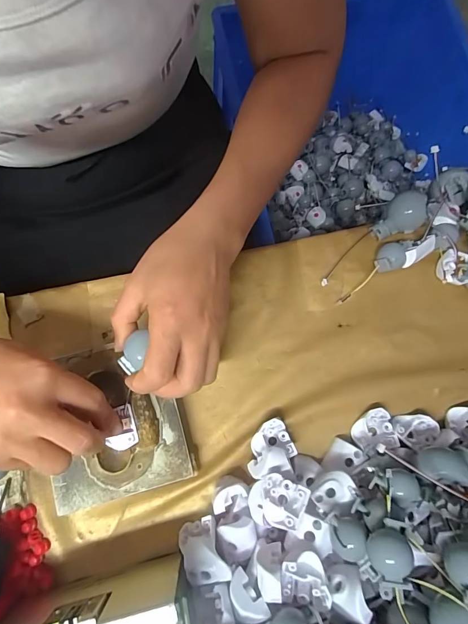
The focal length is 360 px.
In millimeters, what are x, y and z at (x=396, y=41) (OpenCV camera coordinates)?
(348, -580, 822)

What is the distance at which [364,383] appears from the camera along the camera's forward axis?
1.022ft

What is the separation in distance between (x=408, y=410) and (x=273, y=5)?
33.7 cm

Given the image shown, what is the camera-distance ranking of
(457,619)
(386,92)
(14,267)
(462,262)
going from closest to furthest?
(457,619), (462,262), (14,267), (386,92)

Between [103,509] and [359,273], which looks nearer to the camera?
[103,509]

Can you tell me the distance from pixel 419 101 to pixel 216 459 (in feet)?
2.739

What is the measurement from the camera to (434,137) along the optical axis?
74.6 cm

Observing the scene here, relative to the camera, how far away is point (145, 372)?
215mm

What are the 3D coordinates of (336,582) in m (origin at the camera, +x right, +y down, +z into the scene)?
(0.067, 0.178, 0.230)

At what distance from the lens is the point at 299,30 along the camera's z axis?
28.0 centimetres

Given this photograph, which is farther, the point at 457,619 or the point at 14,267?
the point at 14,267

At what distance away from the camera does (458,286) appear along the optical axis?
1.140 ft

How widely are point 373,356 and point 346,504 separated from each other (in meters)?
0.128

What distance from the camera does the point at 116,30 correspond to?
204mm

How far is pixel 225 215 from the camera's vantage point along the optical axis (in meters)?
0.249

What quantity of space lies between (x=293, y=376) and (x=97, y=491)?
0.591 feet

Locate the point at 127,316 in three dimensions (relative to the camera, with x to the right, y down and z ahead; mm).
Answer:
(-75, 4, 246)

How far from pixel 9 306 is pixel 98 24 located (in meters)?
0.222

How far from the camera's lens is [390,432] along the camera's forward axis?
0.298 m

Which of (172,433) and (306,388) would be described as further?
(306,388)

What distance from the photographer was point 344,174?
719 mm

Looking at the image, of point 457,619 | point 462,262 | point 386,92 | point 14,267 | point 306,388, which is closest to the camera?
point 457,619

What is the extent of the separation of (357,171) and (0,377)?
0.701 meters
